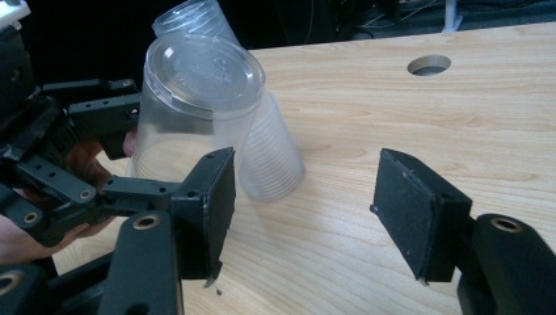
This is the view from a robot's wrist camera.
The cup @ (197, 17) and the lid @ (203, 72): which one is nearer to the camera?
the lid
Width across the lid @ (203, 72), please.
0.049 m
